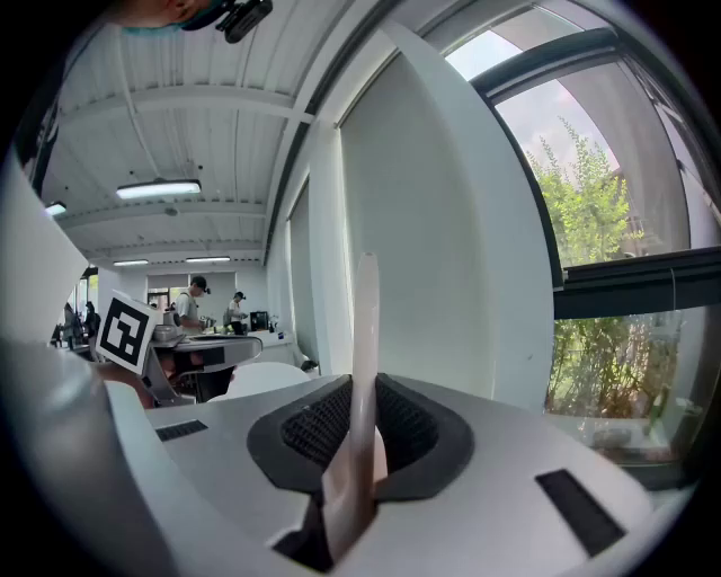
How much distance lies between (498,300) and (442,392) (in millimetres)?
468

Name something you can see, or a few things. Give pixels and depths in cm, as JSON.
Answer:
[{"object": "handle", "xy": [366, 339], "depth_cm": 10.7}]

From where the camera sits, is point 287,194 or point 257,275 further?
point 257,275

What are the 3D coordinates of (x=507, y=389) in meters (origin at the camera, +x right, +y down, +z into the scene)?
(0.406, 0.281, 0.352)

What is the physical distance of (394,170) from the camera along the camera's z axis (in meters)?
0.691

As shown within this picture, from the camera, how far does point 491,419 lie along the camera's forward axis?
46 mm

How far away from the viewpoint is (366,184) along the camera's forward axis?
87.1 centimetres

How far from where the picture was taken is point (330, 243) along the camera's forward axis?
1.032 metres

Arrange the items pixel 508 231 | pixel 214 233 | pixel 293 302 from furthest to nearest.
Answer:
1. pixel 214 233
2. pixel 293 302
3. pixel 508 231

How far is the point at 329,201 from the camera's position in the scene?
1.052m

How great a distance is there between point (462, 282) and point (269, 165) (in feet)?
8.632

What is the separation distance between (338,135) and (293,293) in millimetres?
2060

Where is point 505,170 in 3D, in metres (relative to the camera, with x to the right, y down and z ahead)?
(0.373, -0.311, 0.315)

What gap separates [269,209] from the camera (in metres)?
2.552

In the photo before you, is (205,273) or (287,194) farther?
(205,273)

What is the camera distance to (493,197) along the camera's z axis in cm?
36.7

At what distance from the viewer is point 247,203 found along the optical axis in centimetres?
252.0

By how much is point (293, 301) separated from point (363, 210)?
1992 millimetres
